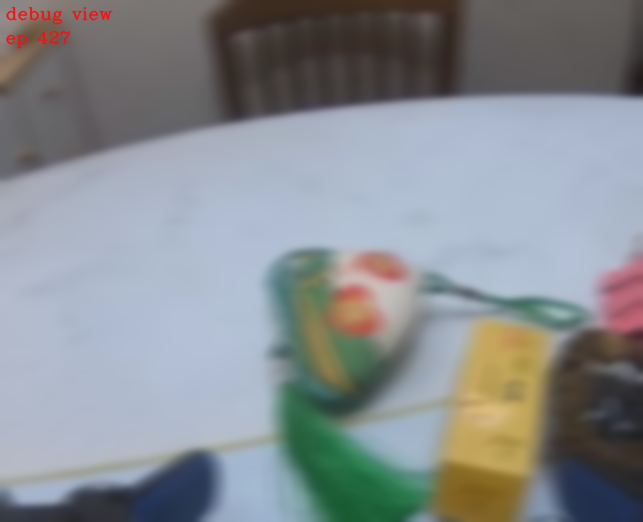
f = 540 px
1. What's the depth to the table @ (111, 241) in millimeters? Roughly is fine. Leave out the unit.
337
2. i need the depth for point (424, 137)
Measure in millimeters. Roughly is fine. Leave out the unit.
402
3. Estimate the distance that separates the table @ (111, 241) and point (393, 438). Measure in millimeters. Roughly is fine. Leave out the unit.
228
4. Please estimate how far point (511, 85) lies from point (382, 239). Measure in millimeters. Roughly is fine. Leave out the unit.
1020
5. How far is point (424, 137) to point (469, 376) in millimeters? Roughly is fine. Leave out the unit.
255
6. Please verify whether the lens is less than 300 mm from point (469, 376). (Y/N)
Y.
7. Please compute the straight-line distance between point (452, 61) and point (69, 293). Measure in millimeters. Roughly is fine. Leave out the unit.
844
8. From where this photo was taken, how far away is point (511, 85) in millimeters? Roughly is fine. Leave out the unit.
1158
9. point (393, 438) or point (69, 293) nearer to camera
point (393, 438)
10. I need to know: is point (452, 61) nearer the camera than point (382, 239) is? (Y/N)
N.
